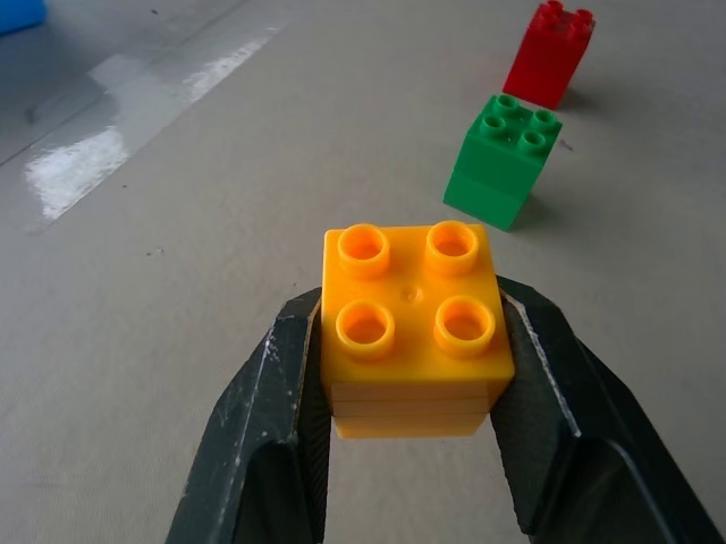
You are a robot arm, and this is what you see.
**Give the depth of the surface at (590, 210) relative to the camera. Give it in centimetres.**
Depth: 19.2 cm.

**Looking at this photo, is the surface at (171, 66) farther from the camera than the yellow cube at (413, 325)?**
yes

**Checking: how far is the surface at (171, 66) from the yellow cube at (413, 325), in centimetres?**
~22.4 cm

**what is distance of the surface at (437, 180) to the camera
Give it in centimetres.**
19.8 cm, roughly.

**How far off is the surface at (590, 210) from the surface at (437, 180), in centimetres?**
I'd say 6.6 cm.

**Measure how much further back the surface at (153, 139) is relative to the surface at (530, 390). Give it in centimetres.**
13.2 cm.

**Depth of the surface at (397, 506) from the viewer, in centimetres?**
Approximately 11.4 cm.

